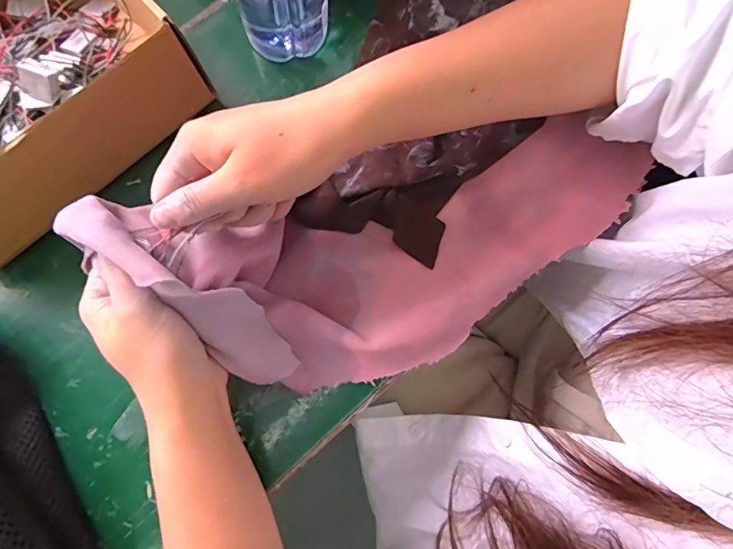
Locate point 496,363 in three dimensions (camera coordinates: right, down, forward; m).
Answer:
(0.137, 0.094, 0.479)

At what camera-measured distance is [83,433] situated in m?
0.296

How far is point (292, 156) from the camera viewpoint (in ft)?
0.709

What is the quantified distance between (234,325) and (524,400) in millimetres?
316

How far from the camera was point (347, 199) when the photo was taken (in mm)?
320

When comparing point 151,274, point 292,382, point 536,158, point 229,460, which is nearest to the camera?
point 151,274

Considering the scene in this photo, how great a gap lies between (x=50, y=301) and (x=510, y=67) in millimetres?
332

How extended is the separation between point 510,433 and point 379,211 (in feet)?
0.646

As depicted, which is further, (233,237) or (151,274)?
(233,237)

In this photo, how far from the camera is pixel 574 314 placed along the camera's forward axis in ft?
1.196

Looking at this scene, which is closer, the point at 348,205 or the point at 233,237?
the point at 233,237

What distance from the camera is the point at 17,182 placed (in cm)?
27.0

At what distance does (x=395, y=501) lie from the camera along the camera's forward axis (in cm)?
39.8

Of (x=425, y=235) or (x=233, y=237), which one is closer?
(x=233, y=237)

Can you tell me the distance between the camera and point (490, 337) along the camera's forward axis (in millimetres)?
525

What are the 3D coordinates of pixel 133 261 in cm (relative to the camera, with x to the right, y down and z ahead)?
(-11.5, -0.6, 22.3)

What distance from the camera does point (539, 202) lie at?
0.330 meters

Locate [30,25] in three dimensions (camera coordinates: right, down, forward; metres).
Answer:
(-0.248, -0.184, 0.335)

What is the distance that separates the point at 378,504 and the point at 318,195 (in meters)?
0.277

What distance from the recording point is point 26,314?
31.3 centimetres

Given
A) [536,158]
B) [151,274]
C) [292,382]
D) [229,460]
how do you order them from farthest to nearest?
[536,158]
[292,382]
[229,460]
[151,274]

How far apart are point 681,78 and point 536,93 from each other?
0.068m

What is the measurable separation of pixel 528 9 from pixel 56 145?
0.914ft
